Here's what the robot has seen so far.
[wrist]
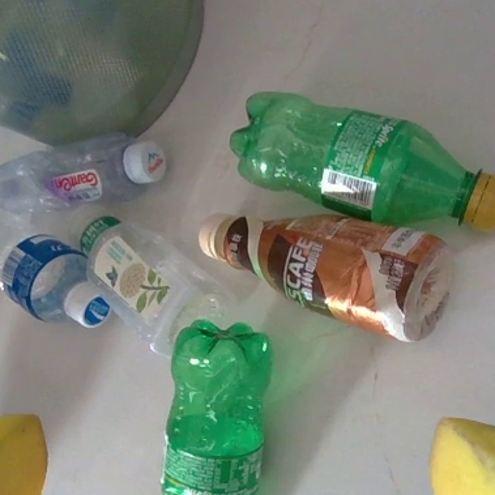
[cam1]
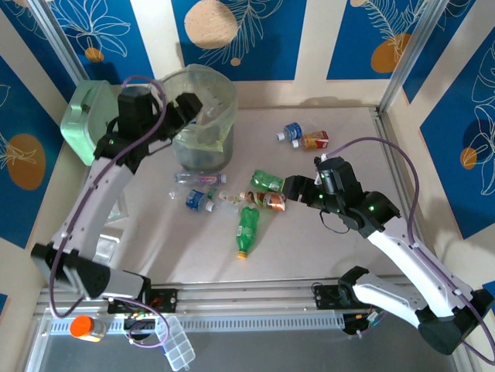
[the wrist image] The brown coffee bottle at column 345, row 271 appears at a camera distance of 27 centimetres.
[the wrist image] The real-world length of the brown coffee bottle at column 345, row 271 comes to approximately 16 centimetres.
